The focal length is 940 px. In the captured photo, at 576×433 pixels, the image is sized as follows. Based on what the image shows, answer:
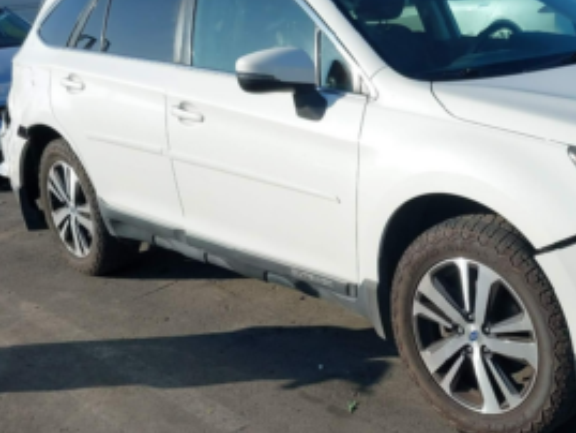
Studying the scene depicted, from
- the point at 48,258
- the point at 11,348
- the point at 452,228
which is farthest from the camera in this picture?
the point at 48,258

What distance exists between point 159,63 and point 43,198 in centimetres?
158

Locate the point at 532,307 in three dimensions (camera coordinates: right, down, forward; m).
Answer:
(0.76, 0.29, 2.89)

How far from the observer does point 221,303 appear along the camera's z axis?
500cm

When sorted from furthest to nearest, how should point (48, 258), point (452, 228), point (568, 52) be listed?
1. point (48, 258)
2. point (568, 52)
3. point (452, 228)

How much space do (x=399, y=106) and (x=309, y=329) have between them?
153 cm

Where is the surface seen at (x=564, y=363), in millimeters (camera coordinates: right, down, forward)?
(860, 462, 2864)

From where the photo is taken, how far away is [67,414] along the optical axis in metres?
3.96

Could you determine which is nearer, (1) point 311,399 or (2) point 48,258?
(1) point 311,399

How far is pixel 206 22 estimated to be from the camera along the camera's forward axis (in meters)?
4.33

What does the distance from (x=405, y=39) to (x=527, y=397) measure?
1.47 meters

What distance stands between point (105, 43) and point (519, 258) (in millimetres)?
2829

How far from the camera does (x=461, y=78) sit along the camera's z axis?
3.41m

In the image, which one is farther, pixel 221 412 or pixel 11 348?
pixel 11 348

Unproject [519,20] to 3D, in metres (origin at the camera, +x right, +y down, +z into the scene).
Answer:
(0.99, -0.85, 4.00)

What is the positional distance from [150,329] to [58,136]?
138 cm

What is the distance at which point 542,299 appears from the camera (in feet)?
9.35

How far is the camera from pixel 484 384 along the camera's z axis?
3177 millimetres

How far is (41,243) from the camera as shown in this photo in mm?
6604

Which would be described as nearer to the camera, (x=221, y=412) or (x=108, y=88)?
(x=221, y=412)

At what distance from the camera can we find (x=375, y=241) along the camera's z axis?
343 cm

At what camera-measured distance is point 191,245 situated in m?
4.50

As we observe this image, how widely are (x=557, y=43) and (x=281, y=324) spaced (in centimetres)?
186
